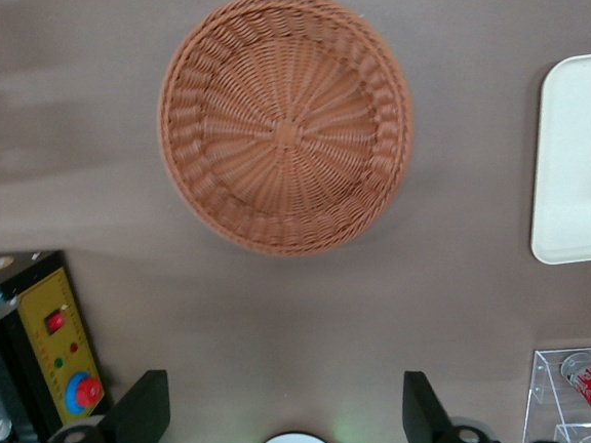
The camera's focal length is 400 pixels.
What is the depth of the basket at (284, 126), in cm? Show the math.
Physical size ≈ 29.0 cm
Opposite edges: (158, 126), (412, 126)
Size in pixels = 412 - 158 = 254 px
Distance = focal length * physical size / size in pixels = 400 * 29.0 / 254 = 45.7 cm
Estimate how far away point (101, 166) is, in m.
0.530
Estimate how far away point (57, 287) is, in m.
0.554
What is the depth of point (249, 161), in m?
0.511
